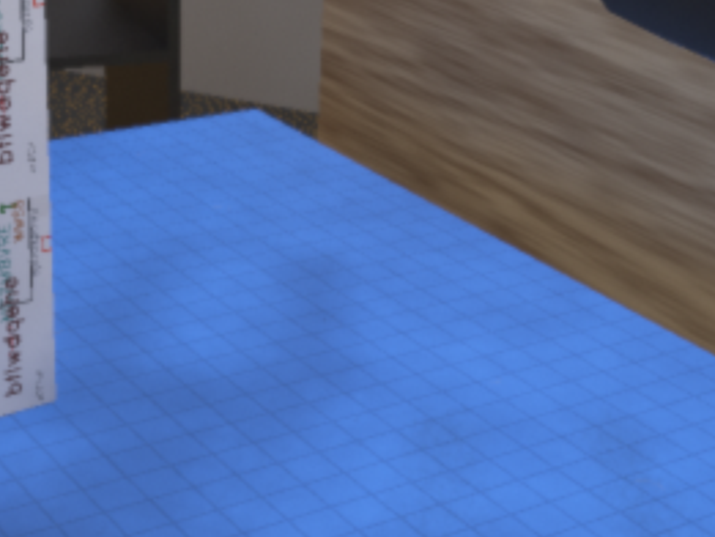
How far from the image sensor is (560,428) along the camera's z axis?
28.51 inches

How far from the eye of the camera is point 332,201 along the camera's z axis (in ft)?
3.183

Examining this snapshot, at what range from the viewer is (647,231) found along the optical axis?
911 mm

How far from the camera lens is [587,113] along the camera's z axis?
934 millimetres

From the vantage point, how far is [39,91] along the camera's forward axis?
66.7 centimetres
